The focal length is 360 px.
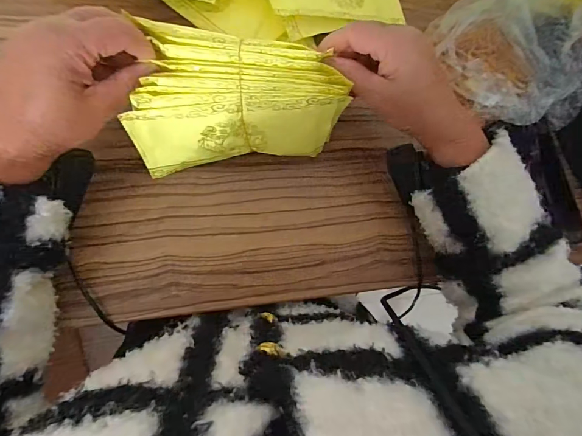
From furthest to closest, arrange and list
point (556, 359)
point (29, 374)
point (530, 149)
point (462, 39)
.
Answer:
point (530, 149)
point (462, 39)
point (29, 374)
point (556, 359)

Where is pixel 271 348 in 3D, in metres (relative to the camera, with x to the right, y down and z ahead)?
(-0.012, 0.085, 0.242)

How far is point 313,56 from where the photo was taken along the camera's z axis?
0.302 metres

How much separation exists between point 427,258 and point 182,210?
24.9cm

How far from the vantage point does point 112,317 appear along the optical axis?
1.066 ft

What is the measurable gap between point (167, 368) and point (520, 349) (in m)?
0.257

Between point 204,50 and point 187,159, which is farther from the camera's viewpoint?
point 187,159

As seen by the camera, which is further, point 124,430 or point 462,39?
point 462,39

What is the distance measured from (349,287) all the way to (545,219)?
0.191 metres

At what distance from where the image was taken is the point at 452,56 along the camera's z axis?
394 mm

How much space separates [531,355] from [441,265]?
11.0 cm

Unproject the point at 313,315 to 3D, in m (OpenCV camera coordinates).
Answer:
(0.021, 0.090, 0.342)

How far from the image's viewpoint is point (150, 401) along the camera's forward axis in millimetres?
200

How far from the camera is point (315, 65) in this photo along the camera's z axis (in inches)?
11.88

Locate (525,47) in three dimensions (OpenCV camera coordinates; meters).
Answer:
(0.268, -0.195, 0.388)

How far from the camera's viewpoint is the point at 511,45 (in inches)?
15.66

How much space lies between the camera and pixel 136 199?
0.343 meters

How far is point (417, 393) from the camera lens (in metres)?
0.210

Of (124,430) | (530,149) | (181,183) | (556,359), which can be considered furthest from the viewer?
(530,149)

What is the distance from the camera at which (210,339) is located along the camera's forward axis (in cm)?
29.0

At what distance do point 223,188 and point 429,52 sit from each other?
0.716ft

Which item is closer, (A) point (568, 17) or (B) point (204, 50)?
(B) point (204, 50)

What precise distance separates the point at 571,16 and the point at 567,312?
33.0 cm
